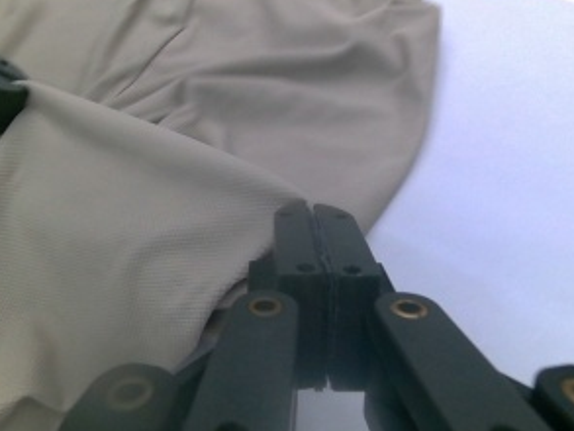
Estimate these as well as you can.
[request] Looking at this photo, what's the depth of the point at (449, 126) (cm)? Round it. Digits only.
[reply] 24
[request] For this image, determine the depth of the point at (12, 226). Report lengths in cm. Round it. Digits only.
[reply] 15
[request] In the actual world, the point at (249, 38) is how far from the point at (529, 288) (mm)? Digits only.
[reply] 214
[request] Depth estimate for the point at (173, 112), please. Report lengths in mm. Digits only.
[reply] 232
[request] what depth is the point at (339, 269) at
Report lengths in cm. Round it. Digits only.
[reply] 8
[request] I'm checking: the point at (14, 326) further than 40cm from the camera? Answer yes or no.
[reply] No.
